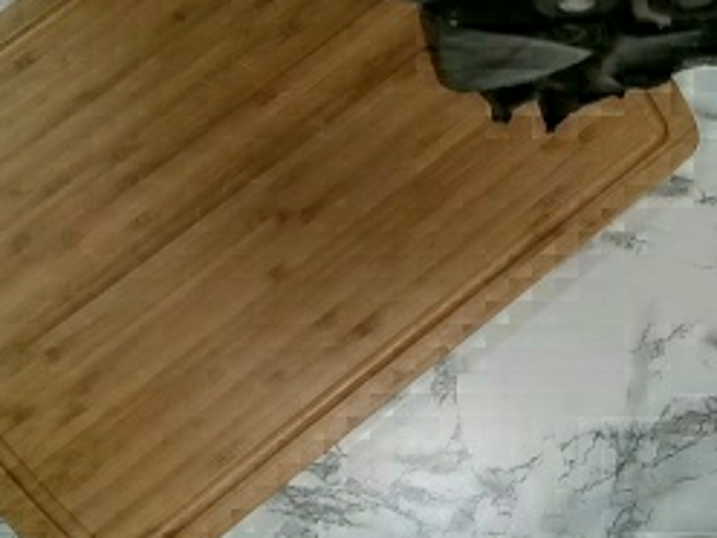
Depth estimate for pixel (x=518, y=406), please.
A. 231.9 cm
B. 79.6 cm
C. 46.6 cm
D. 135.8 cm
C
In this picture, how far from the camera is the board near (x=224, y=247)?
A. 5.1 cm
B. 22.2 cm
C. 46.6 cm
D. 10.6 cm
C
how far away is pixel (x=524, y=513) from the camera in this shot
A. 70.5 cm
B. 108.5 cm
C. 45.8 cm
C
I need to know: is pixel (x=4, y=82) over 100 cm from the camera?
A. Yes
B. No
B
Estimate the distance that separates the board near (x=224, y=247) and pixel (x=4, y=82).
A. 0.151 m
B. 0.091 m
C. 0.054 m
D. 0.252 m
A
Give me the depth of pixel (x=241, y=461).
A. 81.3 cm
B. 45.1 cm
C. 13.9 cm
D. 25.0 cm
B
